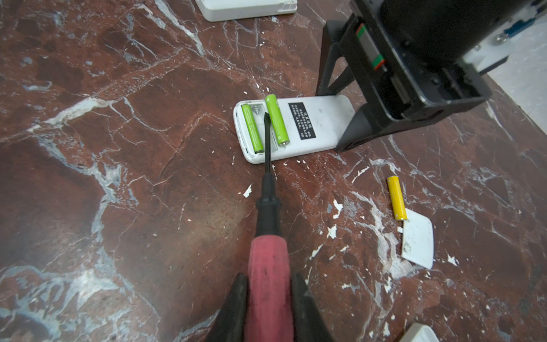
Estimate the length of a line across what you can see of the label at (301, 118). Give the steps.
Physical span ≈ 3.6 cm
Edge pixels: (296, 102), (308, 138)
Span in the image = sqrt((308 - 296)^2 + (138 - 102)^2) = 38 px
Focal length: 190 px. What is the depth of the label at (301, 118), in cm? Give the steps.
Depth = focal length * physical span / span in the image = 190 * 3.6 / 38 = 18.0 cm
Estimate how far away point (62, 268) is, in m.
0.12
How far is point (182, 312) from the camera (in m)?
0.12
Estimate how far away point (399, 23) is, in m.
0.11
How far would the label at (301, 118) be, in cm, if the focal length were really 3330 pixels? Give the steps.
Depth = focal length * physical span / span in the image = 3330 * 3.6 / 38 = 315.5 cm
